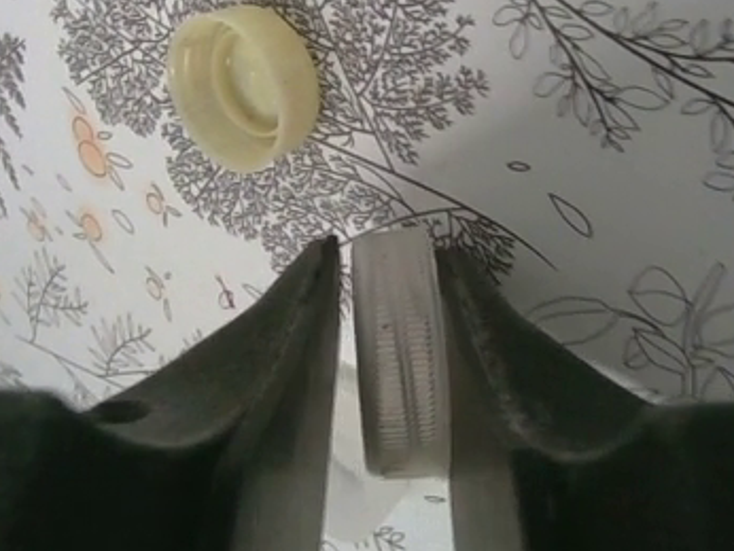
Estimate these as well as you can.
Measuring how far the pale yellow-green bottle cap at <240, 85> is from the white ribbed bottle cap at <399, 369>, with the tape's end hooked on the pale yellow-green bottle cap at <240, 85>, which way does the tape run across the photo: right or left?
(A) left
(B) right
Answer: (B)
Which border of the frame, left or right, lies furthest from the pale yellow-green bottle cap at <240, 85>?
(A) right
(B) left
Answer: (A)
